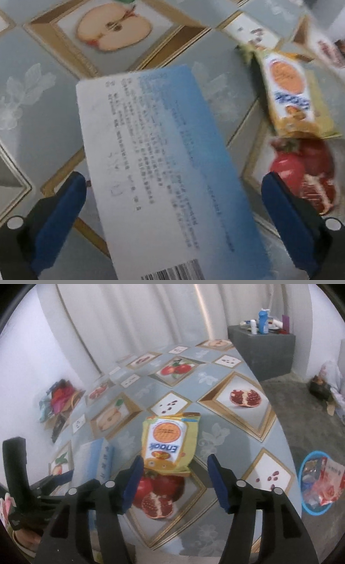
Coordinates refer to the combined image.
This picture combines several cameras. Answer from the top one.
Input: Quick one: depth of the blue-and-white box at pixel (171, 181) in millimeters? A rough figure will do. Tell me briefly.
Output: Looks like 105 millimetres.
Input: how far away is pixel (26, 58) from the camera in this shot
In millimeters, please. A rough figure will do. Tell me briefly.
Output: Depth: 157 millimetres.
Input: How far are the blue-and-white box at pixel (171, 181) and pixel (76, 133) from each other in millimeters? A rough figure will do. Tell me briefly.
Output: Just about 76 millimetres.
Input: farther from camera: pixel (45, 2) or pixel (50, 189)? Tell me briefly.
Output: Looks like pixel (45, 2).
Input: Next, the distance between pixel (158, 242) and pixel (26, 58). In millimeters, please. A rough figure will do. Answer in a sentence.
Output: The distance is about 169 millimetres.
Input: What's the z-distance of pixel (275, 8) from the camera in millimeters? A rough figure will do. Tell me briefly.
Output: About 282 millimetres.
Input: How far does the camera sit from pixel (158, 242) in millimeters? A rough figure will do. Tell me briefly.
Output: About 92 millimetres from the camera.
